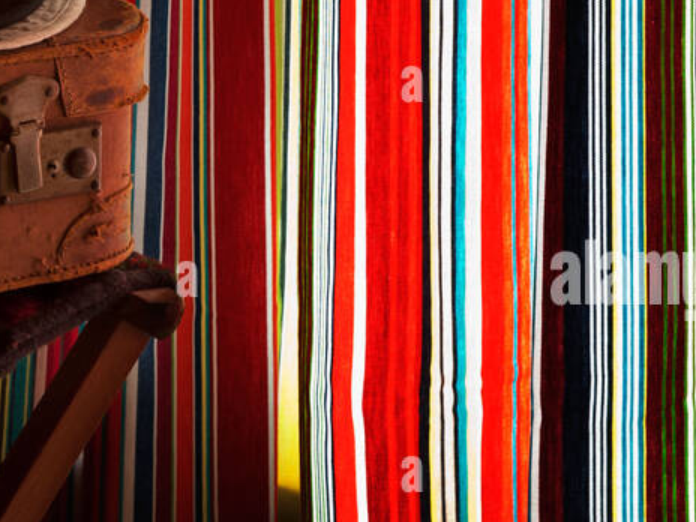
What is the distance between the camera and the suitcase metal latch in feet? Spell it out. five feet
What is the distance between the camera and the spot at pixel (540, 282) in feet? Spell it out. five feet
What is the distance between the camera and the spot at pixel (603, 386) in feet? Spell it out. five feet
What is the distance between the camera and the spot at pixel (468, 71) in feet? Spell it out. five feet
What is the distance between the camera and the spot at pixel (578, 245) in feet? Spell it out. five feet
